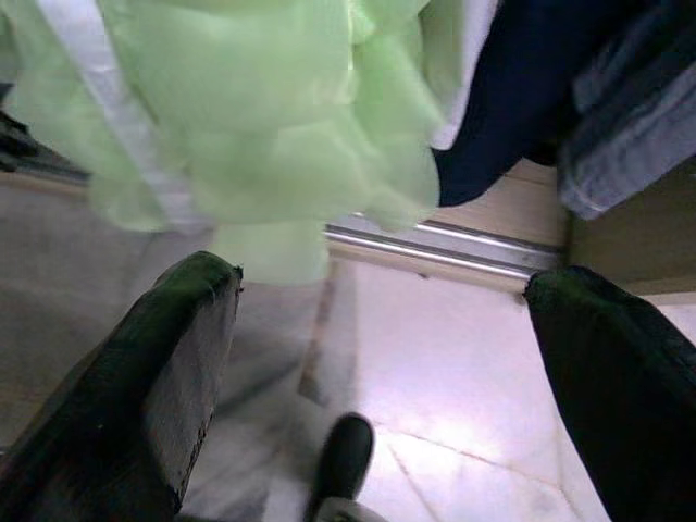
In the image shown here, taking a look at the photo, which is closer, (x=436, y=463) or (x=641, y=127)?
(x=641, y=127)

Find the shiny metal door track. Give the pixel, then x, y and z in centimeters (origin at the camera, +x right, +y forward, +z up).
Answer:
[446,245], at (13.3, 60.7, 1.7)

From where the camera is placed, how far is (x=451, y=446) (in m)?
0.639

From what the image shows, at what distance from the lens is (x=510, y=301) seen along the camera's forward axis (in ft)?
2.204

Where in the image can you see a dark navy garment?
[522, 98]

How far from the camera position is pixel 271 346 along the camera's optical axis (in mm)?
655

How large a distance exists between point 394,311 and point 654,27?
1.561 feet

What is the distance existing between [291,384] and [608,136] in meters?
0.515

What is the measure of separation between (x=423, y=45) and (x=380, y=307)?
47.3 cm

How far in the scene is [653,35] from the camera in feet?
0.853

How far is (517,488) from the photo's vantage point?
63.4 centimetres

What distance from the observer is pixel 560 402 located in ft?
0.292

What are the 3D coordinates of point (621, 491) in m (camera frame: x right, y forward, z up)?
(0.043, 0.070, -0.037)

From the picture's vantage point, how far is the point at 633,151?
0.921ft

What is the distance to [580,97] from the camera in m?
0.319

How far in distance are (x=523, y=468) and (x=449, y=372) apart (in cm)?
17.2

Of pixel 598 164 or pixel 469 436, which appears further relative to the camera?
pixel 469 436

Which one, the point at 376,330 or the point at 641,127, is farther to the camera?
the point at 376,330

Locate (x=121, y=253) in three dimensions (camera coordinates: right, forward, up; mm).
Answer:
(-352, 669, 6)
